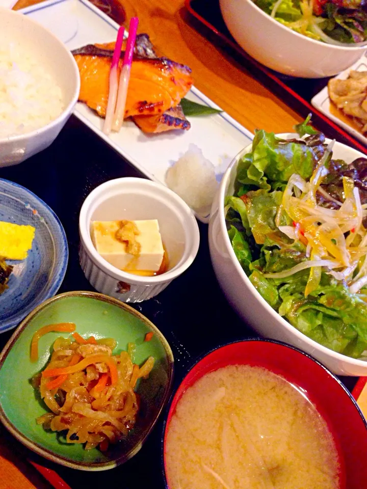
The depth of the grilled salmon fillet at (143, 82) is 0.46m.
The depth of the white ramekin dish at (134, 209) is 0.40m.
The depth of the point at (366, 103) is 0.50m.
The depth of the tofu cube at (120, 247) is 0.37m.
